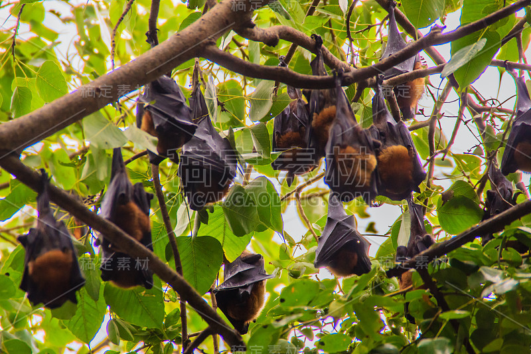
| camera depth of the hanging bat at (131, 222) | 1.026 metres |
| the green leaf at (200, 260) to the thin twig at (172, 247) straight line | 0.112 metres |
| the thin twig at (172, 247) distance from lens | 1.234 metres |
| nearest to cam (the point at (350, 142)|the green leaf at (200, 260)) | the point at (350, 142) |
| camera-to-point at (122, 275) distance | 1.068 metres |
| the point at (318, 82) distance from lens | 1.074 metres |
| the point at (255, 291) z-depth | 1.491 metres |
| dist the hanging bat at (131, 222) to the point at (350, 142) | 0.395 metres |
